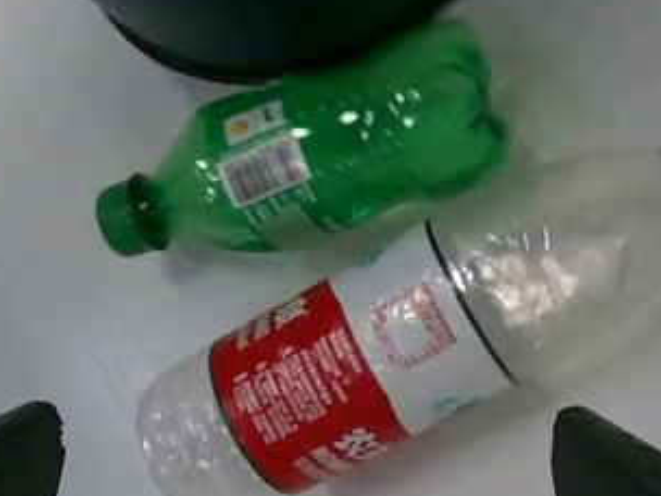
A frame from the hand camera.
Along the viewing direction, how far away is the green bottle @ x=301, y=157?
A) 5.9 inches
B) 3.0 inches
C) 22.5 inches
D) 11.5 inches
D) 11.5 inches
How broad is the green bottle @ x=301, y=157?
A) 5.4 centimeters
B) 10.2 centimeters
A) 5.4 centimeters
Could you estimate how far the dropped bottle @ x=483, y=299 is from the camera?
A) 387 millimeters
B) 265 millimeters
B) 265 millimeters
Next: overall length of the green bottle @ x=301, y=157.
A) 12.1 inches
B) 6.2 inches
B) 6.2 inches
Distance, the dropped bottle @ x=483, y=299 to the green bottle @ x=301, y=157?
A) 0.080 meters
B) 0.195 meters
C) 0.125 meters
A) 0.080 meters
